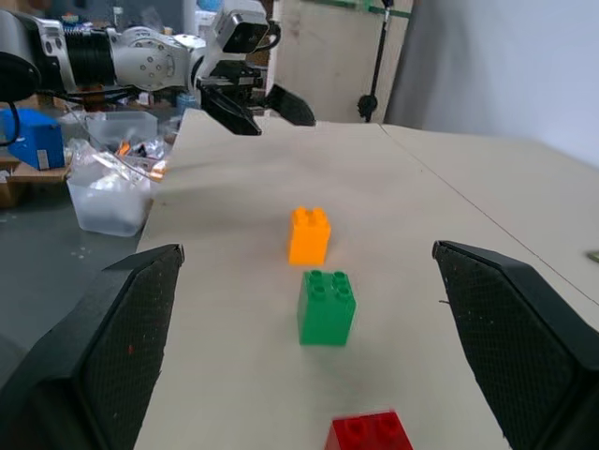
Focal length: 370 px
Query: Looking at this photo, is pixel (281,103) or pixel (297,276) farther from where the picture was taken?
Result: Pixel (281,103) sits farther back.
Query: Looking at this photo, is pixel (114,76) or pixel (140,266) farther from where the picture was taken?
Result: Pixel (114,76) sits farther back.
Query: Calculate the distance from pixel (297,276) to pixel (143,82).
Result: My estimate is 25.0 centimeters.
